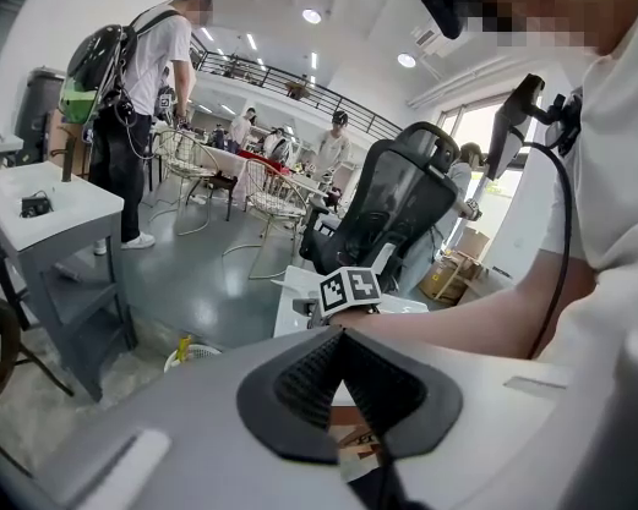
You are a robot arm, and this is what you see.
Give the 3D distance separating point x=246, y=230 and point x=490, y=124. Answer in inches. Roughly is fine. approximately 199 in
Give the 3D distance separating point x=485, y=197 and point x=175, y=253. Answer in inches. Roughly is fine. approximately 170 in
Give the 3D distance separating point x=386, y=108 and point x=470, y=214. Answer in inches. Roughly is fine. approximately 223 in
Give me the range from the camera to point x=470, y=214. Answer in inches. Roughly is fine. approximately 41 in
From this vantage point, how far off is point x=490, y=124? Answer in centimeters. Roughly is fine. approximately 237 cm
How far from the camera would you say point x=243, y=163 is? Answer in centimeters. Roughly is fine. approximately 158 cm
